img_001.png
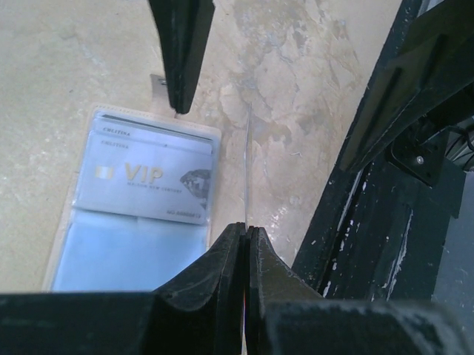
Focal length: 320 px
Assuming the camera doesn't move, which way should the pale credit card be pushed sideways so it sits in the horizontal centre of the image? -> right
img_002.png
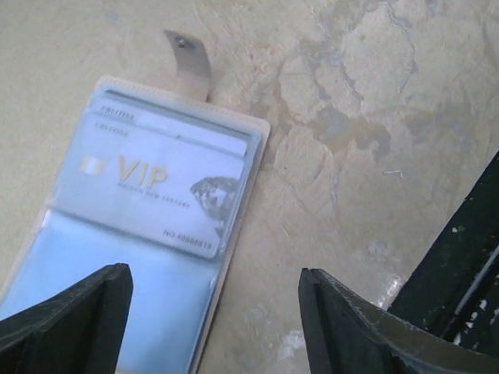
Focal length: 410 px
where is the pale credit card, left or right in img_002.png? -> left
